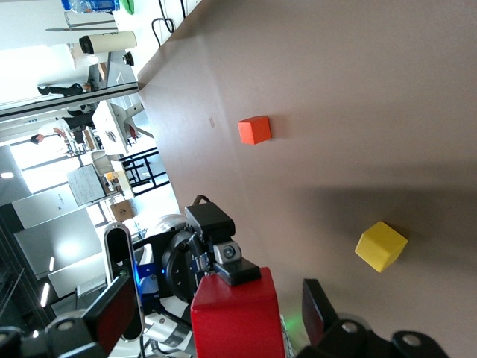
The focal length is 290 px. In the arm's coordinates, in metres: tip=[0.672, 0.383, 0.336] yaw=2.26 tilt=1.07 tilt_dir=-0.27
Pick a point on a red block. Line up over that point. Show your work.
Red block: at (235, 320)
Spot straight below the gripper: (221, 285)
Offset right in the picture: about 0.023 m
Offset up in the picture: about 0.002 m
Picture right, in the arm's axes = (cos(yaw), sin(yaw)) = (cos(2.26), sin(2.26)) = (-0.636, 0.772)
Picture up, in the arm's axes = (-sin(yaw), cos(yaw)) = (-0.772, -0.636)
Move = offset right * picture right + offset up * picture up = 0.023 * (-0.636, 0.772) + 0.002 * (-0.772, -0.636) = (-0.016, 0.016) m
Target = tip + move = (0.672, 0.383) + (-0.016, 0.016) = (0.656, 0.399) m
Length of the move = sqrt((-0.016)^2 + 0.016^2) = 0.023 m
Lined up already (within 0.02 m)? 0.023 >= 0.02, so no
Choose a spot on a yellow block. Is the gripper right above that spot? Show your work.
Yellow block: at (380, 246)
Spot straight below the gripper: (221, 285)
Offset right in the picture: about -0.031 m, ignoring height (the point only appears right of the landing spot because of the viewpoint)
Offset up in the picture: about -0.198 m, ignoring height (the point only appears above the landing spot because of the viewpoint)
Picture right, in the arm's axes = (cos(yaw), sin(yaw)) = (cos(2.26), sin(2.26)) = (-0.636, 0.772)
Picture up, in the arm's axes = (-sin(yaw), cos(yaw)) = (-0.772, -0.636)
Move = offset right * picture right + offset up * picture up = -0.031 * (-0.636, 0.772) + (-0.198) * (-0.772, -0.636) = (0.173, 0.102) m
Target = tip + move = (0.672, 0.383) + (0.173, 0.102) = (0.845, 0.485) m
Length of the move = sqrt(0.173^2 + 0.102^2) = 0.201 m
Lined up (within 0.02 m)? 0.201 >= 0.02, so no
